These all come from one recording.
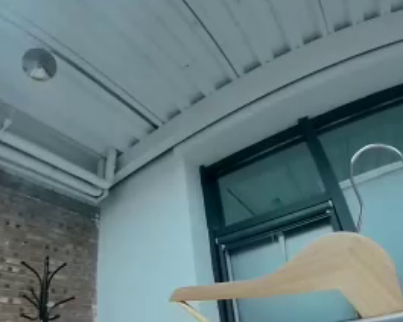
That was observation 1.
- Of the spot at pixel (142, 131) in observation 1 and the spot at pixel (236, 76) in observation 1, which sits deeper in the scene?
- The spot at pixel (142, 131) in observation 1
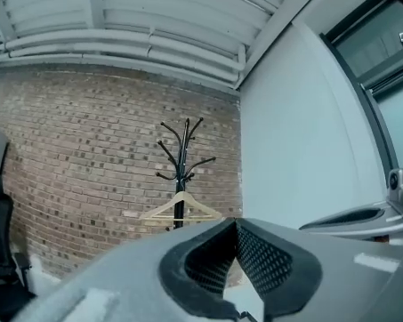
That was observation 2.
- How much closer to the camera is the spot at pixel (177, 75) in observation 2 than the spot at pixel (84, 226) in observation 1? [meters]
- 0.57m
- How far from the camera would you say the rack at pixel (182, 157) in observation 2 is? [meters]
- 0.79m
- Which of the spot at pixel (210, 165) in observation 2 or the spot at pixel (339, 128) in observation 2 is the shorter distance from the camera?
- The spot at pixel (339, 128) in observation 2
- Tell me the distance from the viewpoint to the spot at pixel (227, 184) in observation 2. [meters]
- 1.25m
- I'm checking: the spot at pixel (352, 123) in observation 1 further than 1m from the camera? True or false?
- True
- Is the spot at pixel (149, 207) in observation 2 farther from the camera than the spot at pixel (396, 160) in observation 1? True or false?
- False
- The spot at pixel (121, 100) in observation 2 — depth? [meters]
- 1.19m
